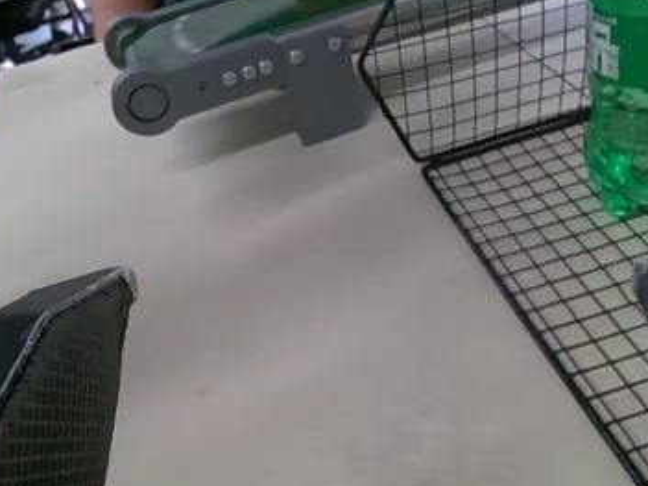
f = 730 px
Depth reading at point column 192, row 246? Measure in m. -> 0.388
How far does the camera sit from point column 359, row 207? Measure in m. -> 0.384
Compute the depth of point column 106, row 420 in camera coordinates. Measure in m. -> 0.087
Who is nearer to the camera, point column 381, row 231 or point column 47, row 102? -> point column 381, row 231
